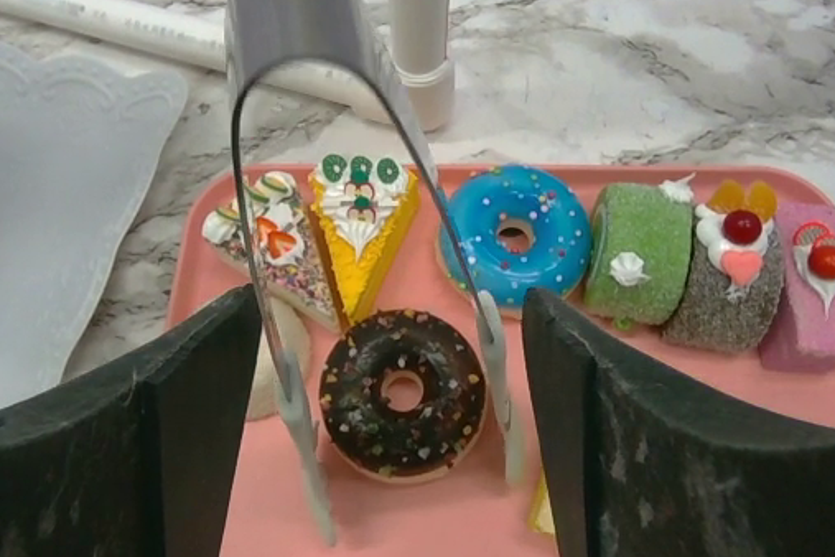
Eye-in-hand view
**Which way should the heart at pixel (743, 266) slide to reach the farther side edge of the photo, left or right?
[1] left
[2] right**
[1] left

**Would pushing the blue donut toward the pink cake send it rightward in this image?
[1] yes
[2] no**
[1] yes

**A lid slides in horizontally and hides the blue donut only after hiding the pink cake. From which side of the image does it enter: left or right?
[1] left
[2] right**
[2] right

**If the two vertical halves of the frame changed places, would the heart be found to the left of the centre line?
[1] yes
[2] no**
[1] yes

